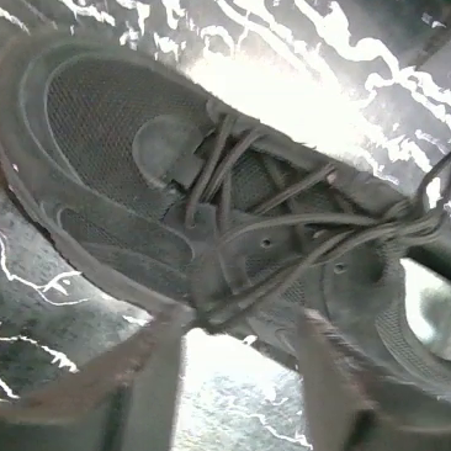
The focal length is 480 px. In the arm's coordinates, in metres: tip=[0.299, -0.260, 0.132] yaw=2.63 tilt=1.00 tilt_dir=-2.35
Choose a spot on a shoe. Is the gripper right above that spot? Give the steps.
Shoe: at (175, 200)
Spot straight below the gripper: (156, 308)
Gap right in the picture ≈ -0.011 m (as if seen from straight overhead; perspective puts the point's pixel right of the landing spot)
Gap up in the picture ≈ 0.043 m
Picture right, in the arm's axes = (cos(yaw), sin(yaw)) = (cos(2.63), sin(2.63)) = (-0.872, 0.490)
Picture up, in the arm's axes = (-sin(yaw), cos(yaw)) = (-0.490, -0.872)
Move = gap right · picture right + gap up · picture up = -0.011 · (-0.872, 0.490) + 0.043 · (-0.490, -0.872) = (-0.011, -0.043) m
Goal = tip + move = (0.299, -0.260) + (-0.011, -0.043) = (0.288, -0.303) m
Length of the move = √((-0.011)² + (-0.043)²) = 0.044 m
Lined up (within 0.02 m)? 0.044 ≥ 0.02, so no
